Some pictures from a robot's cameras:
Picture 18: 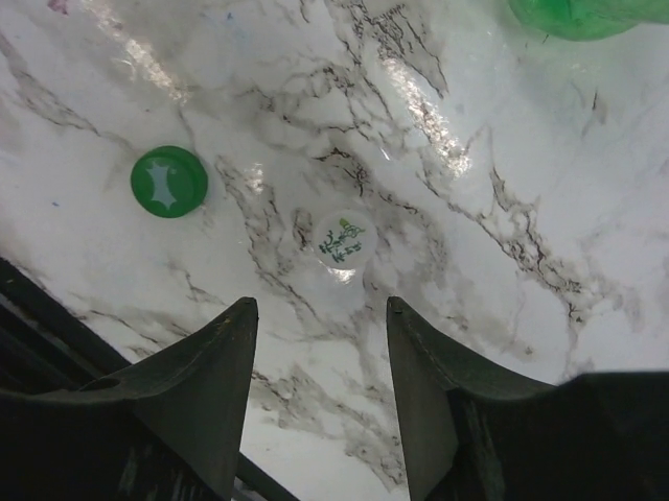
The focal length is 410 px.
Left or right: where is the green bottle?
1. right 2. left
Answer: 1
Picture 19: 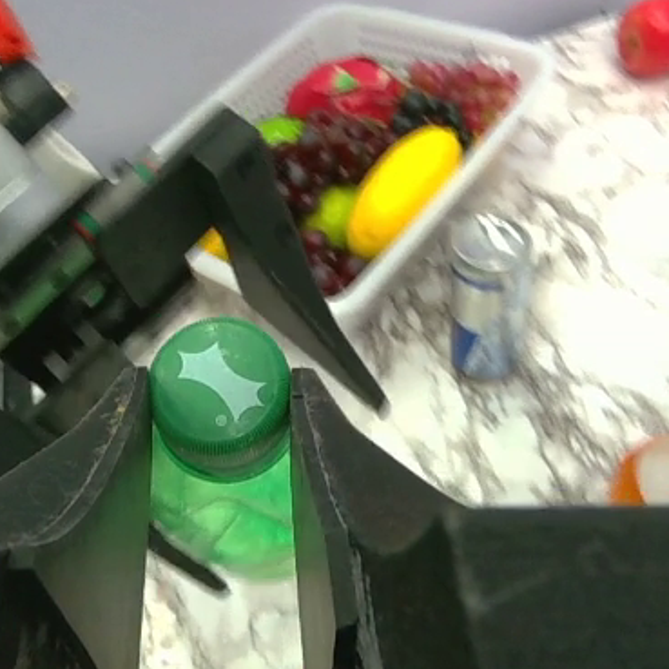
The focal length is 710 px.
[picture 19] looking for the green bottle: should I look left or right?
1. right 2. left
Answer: 2
